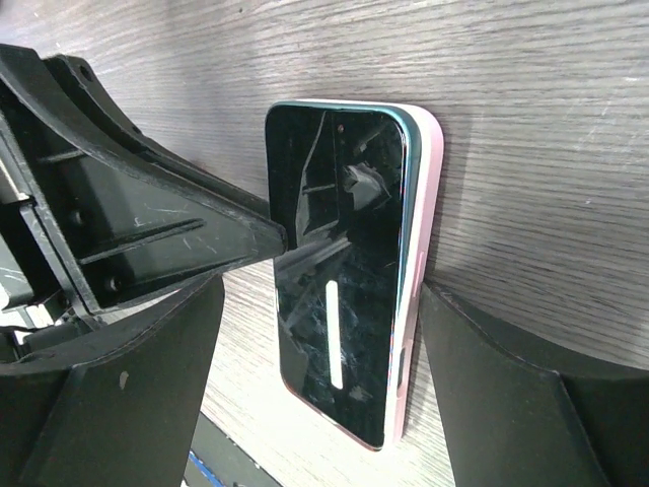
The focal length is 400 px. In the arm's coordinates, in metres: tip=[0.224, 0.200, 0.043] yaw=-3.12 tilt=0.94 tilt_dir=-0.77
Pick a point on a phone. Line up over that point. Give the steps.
Phone: pixel (352, 164)
Going straight down, the gripper lands at: (340, 282)
Offset right in the image ~ 0.008 m
Offset up in the image ~ 0.047 m
Image right, in the arm's axes = (cos(yaw), sin(yaw)) = (cos(-3.12), sin(-3.12)) = (-1.000, -0.022)
Image up, in the arm's axes = (-sin(yaw), cos(yaw)) = (0.022, -1.000)
Move = offset right * image right + offset up * image up = 0.008 * (-1.000, -0.022) + 0.047 * (0.022, -1.000) = (-0.007, -0.047) m
New position = tip + move = (0.224, 0.200) + (-0.007, -0.047) = (0.217, 0.153) m
Length of the move = sqrt((-0.007)**2 + (-0.047)**2) = 0.048 m
Lined up to begin with (within 0.02 m)? 0.048 >= 0.02, so no
